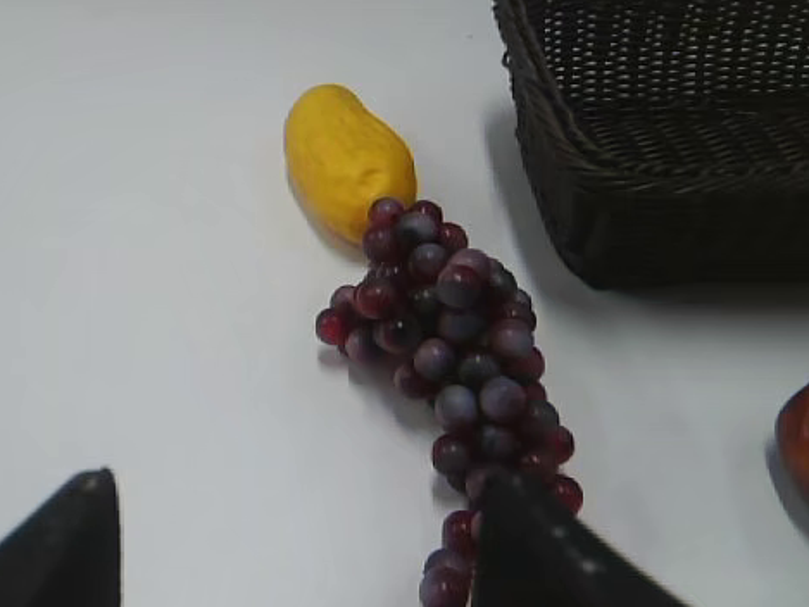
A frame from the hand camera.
Which vertical line of a 3x3 composition grid lies closer to the apple: left or right?

right

Which is horizontally closer to the left edge of the image, the apple or the yellow fruit located at (345, 159)?

the yellow fruit

Working up from the photo's lower edge, would the apple be met sooner than the yellow fruit located at (345, 159)?

yes

Taking x as the pixel column, increasing rightward, which object would argmin over x return: the grape located at (504, 399) or the yellow fruit located at (345, 159)?

the yellow fruit

Using top-left origin pixel coordinates, which of the yellow fruit located at (345, 159) or the apple has the minimum vertical coordinate?

the yellow fruit

